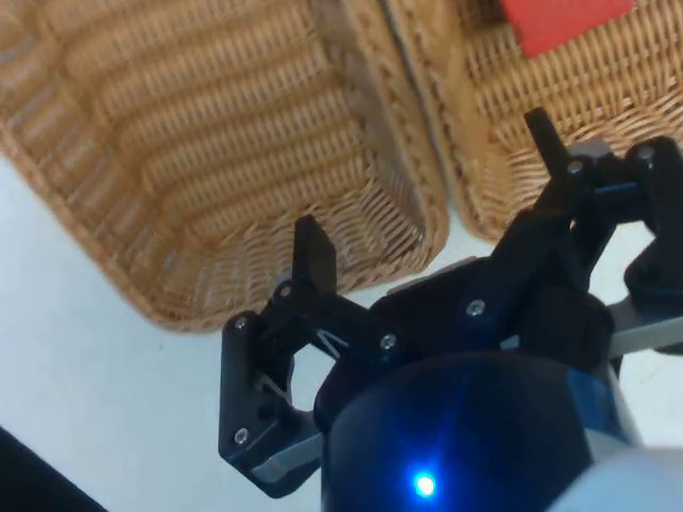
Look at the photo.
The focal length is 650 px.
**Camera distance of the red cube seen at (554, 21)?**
around 0.291 m

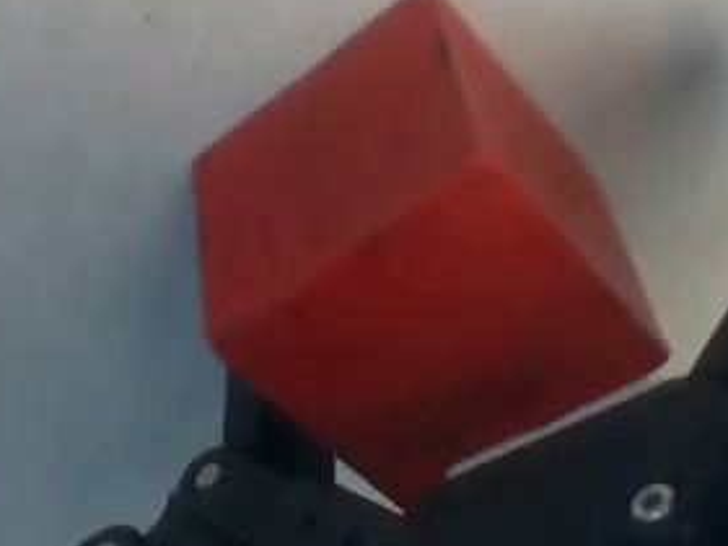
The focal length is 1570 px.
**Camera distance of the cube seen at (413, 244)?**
around 0.211 m

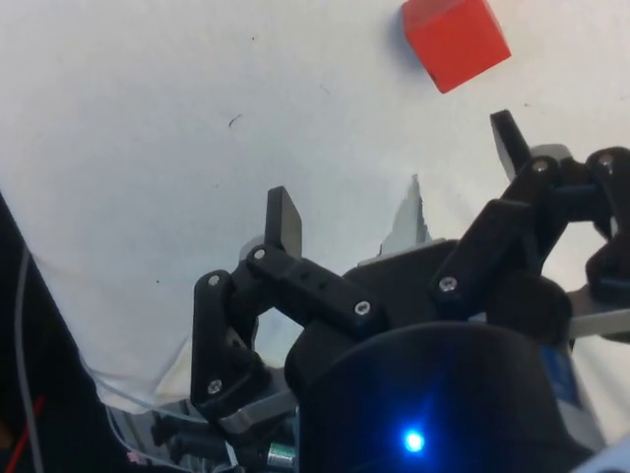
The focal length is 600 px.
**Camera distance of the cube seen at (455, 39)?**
around 0.371 m

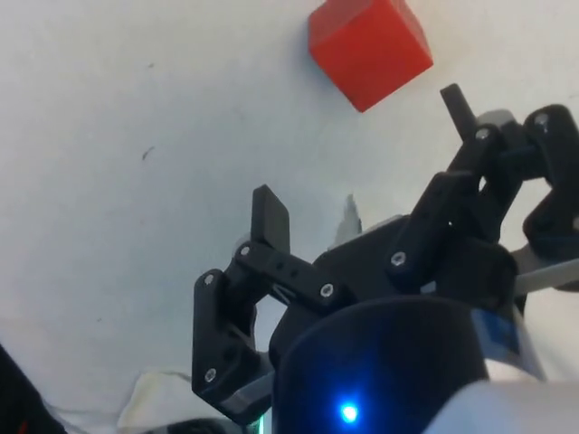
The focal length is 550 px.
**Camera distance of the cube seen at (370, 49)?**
around 0.293 m

